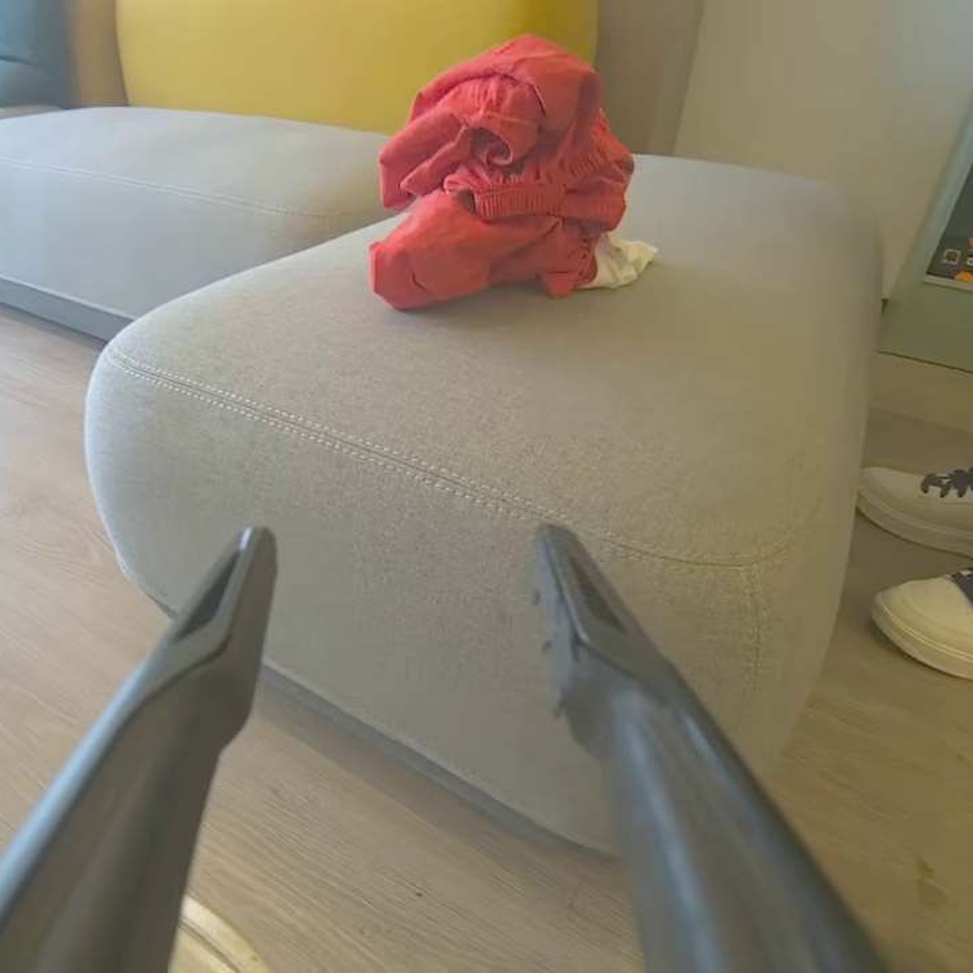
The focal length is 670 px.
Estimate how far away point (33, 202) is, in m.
1.122
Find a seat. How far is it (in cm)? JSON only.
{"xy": [508, 404], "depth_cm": 40.2}
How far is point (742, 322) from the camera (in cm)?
49.5
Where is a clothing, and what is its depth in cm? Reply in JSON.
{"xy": [500, 177], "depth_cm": 44.7}
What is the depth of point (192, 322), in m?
0.514
